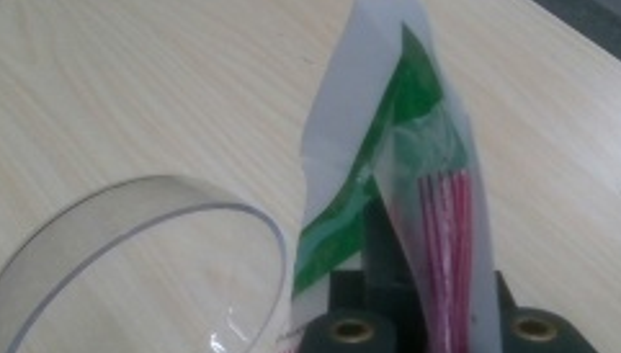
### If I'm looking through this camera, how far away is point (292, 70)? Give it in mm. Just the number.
402

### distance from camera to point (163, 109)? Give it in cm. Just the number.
37.7

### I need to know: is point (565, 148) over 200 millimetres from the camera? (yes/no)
Yes.

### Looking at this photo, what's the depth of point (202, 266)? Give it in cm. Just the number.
31.3

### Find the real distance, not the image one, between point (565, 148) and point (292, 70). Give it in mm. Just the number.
197

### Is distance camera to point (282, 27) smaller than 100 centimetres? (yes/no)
Yes.

